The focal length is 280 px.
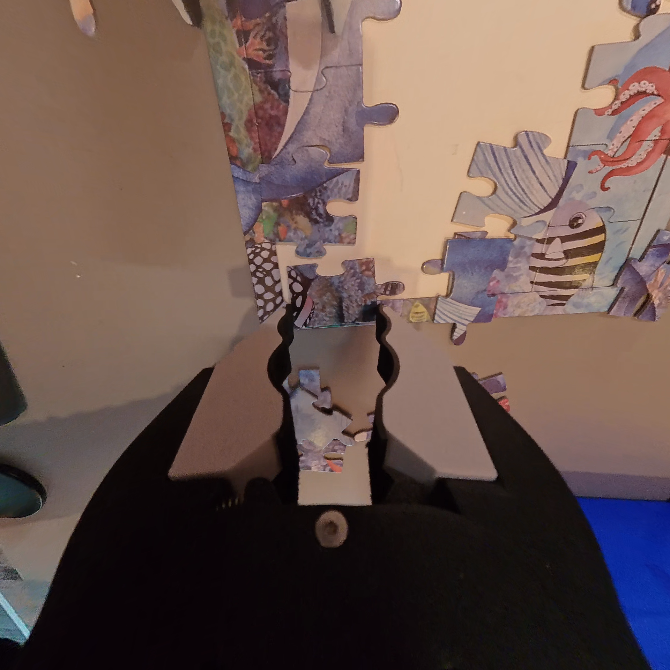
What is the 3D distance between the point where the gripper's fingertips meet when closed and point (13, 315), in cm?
18.6

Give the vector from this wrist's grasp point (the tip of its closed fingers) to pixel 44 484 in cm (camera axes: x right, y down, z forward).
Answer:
(-23.2, 13.4, 7.1)

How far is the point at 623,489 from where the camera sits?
23.4 centimetres

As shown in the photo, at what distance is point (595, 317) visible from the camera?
166 mm

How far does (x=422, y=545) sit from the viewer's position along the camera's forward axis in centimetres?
4.7

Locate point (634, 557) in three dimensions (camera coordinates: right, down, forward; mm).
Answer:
(203, 150, 190)

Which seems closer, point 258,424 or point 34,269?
point 258,424

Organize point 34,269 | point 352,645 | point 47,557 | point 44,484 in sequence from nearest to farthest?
1. point 352,645
2. point 34,269
3. point 44,484
4. point 47,557

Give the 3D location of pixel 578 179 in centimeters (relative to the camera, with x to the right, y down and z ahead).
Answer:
(11.7, -7.5, 13.5)

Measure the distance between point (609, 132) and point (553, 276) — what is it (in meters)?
0.066

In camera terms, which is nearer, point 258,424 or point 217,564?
point 217,564

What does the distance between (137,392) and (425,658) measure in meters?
0.207

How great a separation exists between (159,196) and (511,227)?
6.98 inches

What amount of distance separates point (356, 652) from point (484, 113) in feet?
0.578

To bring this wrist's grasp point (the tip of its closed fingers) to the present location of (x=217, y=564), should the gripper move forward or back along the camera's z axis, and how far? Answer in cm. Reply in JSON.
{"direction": "back", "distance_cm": 10.7}

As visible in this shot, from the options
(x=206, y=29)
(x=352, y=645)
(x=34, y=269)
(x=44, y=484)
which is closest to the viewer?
(x=352, y=645)

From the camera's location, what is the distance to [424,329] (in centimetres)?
17.0

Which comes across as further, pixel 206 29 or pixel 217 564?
pixel 206 29

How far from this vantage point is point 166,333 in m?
0.168

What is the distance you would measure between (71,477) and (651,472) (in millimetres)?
460

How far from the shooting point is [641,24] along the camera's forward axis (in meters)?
0.111

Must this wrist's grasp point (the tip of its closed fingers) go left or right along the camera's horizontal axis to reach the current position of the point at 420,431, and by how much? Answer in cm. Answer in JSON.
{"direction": "right", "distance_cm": 2.1}

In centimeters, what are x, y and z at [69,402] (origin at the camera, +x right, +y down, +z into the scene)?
(-17.9, 4.5, 18.9)

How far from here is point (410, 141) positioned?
128 millimetres

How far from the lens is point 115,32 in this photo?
0.111 meters

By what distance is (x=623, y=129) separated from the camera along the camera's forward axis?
0.415 feet
